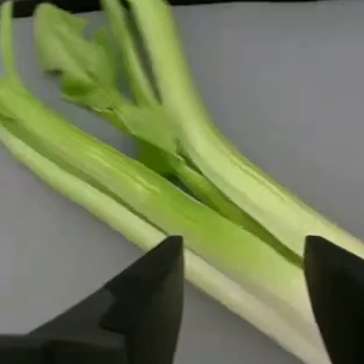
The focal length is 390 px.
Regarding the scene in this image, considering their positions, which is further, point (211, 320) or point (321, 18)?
point (321, 18)

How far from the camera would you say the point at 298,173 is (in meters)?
0.197

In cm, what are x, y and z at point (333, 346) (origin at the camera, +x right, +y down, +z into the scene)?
(3.4, 3.6, 8.3)

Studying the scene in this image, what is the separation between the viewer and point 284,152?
199mm

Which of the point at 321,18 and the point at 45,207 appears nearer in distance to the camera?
the point at 45,207

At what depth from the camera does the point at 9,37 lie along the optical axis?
213mm

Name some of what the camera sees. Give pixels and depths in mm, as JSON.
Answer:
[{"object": "green-and-white toy leek", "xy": [179, 195], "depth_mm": 168}]

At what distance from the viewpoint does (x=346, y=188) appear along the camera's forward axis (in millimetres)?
194

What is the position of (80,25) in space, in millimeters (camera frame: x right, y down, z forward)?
(-53, -82, 208)

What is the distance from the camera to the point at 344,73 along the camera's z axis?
21.1 cm

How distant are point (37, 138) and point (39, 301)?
7.6 centimetres

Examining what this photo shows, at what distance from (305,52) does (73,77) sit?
4.95 inches

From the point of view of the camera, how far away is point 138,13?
0.627 ft

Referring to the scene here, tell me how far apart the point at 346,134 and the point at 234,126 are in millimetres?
60

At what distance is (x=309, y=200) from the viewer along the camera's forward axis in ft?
0.634

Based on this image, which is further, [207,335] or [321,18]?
[321,18]

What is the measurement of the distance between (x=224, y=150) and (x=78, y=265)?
3.44 inches

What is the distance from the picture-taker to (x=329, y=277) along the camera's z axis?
0.274 feet
